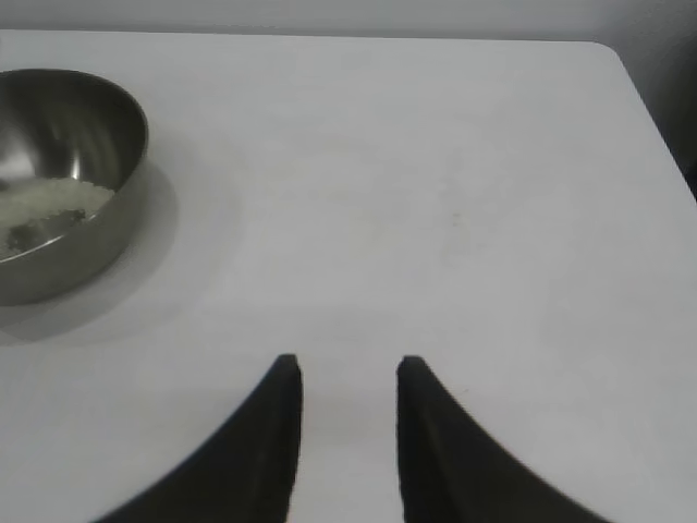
Question: How far is the spot at (563, 445) from where the picture was taken, in meters?
Answer: 0.32 m.

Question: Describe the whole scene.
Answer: A metal bowl holding some white, grainy material sits at the left edge of a plain white tabletop, partly cut off by the frame. The rest of the table is empty, with a grey background behind it. Two dark gripper fingers reach in from the bottom of the view.

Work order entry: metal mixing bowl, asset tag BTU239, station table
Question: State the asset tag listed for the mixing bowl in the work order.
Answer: The asset tag listed for the mixing bowl is BTU239.

Question: The rice at (44, 201): less than 0.8 m from camera? Reply YES or NO.
Answer: YES.

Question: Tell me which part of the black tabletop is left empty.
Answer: The tabletop is white, not black; its middle and right are empty.

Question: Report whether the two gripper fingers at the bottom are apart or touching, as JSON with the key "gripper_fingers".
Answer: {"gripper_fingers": "apart"}

